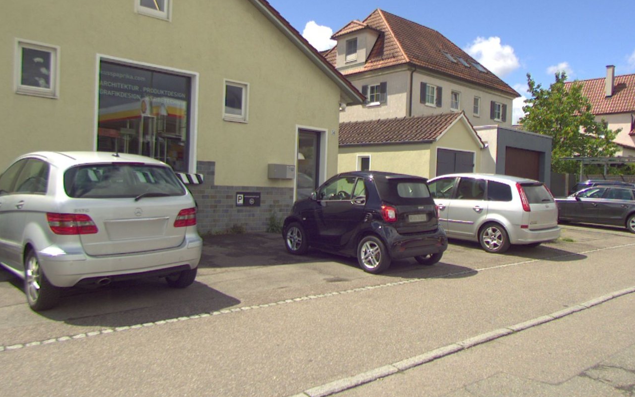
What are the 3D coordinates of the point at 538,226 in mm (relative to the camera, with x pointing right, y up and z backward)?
(4426, -531, -9813)

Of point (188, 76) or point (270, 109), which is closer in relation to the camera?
point (188, 76)

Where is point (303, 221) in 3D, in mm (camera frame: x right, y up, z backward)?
(-241, -392, -8881)

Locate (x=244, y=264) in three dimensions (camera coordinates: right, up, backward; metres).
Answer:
(-1.13, -0.99, -7.75)

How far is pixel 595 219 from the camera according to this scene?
16157 mm

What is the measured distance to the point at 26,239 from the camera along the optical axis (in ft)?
17.2

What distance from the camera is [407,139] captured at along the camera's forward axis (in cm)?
1669

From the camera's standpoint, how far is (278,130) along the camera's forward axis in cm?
1211

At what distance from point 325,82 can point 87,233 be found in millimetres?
9021

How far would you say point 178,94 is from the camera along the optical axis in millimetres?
10713

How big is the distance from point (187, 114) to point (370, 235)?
532 centimetres

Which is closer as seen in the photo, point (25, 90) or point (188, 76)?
point (25, 90)

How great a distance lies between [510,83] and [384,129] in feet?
63.9

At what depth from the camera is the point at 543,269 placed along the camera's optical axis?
8.47 metres

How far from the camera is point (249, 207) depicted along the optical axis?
11655 millimetres

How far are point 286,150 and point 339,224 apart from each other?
14.7ft

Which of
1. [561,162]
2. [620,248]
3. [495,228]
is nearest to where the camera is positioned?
[495,228]

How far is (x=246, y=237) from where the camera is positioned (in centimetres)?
1085

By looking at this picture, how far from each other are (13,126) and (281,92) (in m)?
5.73

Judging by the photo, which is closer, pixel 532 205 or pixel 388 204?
pixel 388 204

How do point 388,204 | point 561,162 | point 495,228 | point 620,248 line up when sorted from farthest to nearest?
point 561,162 > point 620,248 > point 495,228 > point 388,204

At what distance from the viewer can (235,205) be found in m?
11.4

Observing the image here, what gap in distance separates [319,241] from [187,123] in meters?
4.27
